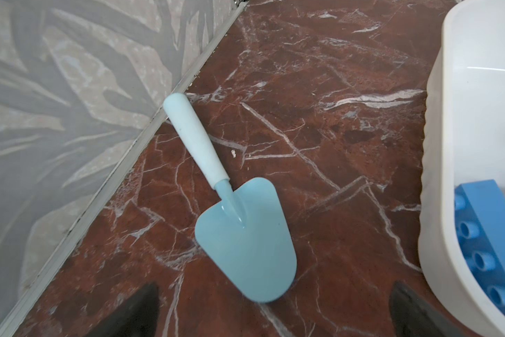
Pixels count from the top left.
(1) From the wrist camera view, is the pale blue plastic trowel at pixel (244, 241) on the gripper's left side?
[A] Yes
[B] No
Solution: A
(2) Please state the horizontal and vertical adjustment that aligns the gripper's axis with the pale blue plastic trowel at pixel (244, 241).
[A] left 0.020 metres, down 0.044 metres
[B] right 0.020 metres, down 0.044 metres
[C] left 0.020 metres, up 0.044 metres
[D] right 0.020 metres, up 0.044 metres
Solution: A
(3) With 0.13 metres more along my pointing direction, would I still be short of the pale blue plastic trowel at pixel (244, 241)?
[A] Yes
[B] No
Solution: B
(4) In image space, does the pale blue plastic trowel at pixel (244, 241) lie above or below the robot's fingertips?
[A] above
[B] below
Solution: A
